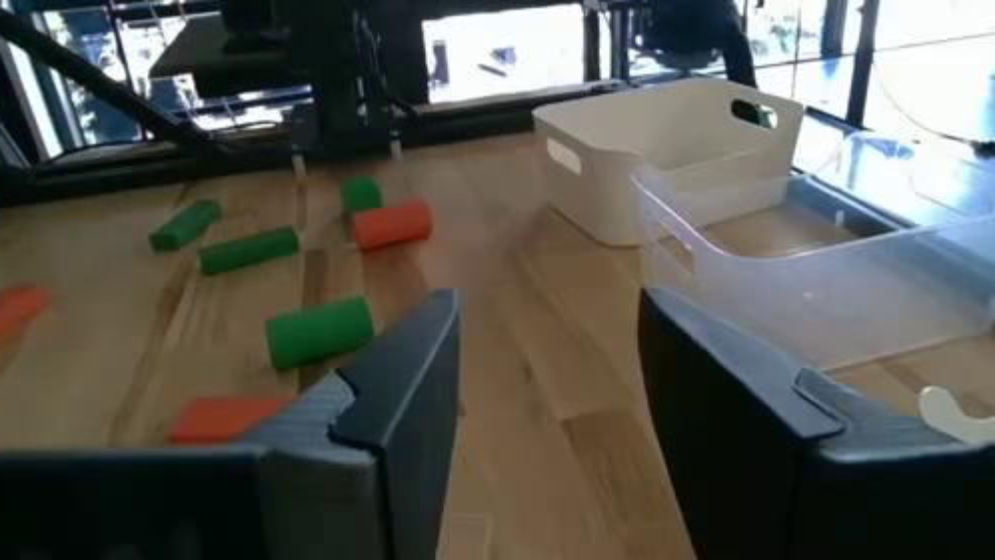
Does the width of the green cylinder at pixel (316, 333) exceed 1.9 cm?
Yes.
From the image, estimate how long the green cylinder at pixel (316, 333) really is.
~6.0 cm.
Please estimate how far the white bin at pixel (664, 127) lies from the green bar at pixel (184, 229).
~46.0 cm.
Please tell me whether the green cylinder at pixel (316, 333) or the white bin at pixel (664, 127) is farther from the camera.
The white bin.
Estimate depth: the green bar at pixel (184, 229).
~56.0 cm.
